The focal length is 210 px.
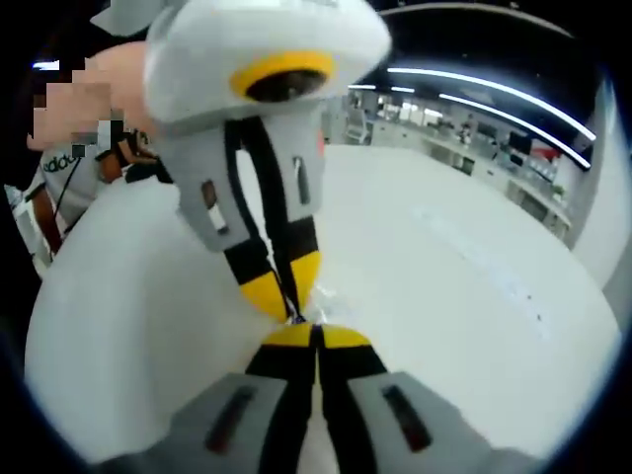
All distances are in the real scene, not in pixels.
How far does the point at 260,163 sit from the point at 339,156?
0.483m

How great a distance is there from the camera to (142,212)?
0.244 meters

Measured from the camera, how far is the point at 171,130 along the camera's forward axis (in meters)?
0.062

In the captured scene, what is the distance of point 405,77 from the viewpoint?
350.6cm

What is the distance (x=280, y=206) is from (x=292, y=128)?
0.140ft

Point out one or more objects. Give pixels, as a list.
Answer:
- person (69, 173)

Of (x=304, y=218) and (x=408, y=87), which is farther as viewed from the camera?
(x=408, y=87)

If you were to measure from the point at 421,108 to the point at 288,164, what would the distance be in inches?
204.28

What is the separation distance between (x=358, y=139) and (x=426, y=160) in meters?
2.589

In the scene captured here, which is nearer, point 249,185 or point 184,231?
point 184,231

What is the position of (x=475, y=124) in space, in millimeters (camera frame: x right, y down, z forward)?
(3534, -2406, 3055)

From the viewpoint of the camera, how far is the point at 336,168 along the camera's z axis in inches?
17.61

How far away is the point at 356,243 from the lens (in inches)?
8.85

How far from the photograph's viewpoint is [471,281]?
179mm

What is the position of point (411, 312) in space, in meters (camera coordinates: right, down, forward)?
(0.080, 0.065, 0.151)

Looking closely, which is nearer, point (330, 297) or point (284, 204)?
point (284, 204)

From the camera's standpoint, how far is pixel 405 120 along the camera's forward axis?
12.757 ft

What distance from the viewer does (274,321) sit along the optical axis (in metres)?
0.139
